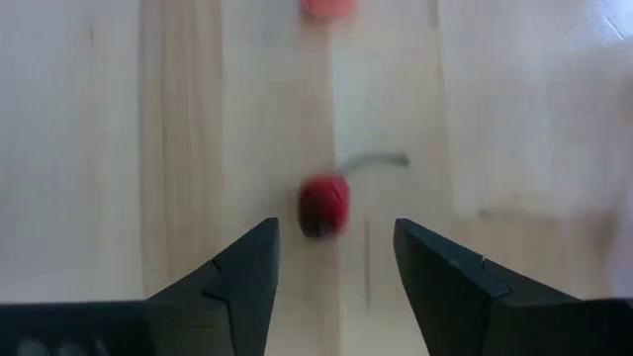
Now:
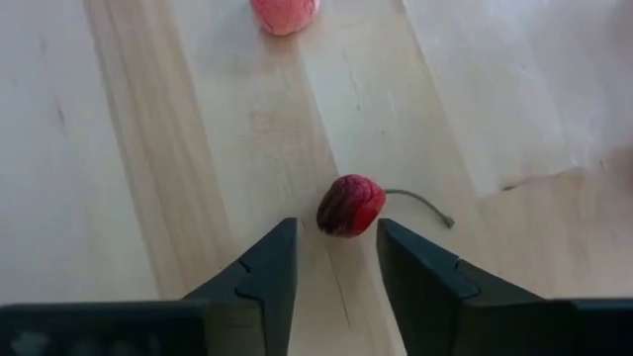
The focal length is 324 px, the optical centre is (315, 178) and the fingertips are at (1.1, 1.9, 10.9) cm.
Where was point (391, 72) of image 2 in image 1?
[409, 79]
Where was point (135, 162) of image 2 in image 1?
[150, 105]
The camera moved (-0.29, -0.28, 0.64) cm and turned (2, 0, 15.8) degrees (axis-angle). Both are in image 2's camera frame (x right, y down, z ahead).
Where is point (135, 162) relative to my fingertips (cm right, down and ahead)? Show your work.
Same point in image 1: (150, 105)
Lens distortion: small
With the camera's turn undone = (150, 105) rotated by (-2, 0, -15.8) degrees = (139, 164)
Shift in x = 139 - 135 = 4 px, too small to triangulate
Estimated depth ~ 12.0 cm
Right of the camera = (x - centre x) * depth / focal length = (135 - 315) * 12.0 / 324 = -6.7 cm
Down from the camera = (y - centre y) * depth / focal length = (162 - 178) * 12.0 / 324 = -0.6 cm
Offset = (right, down, depth) - fingertips = (-6.7, -0.6, 12.0) - (1.1, 1.9, 10.9) = (-7.8, -2.5, 1.1) cm
Between the fingers? no
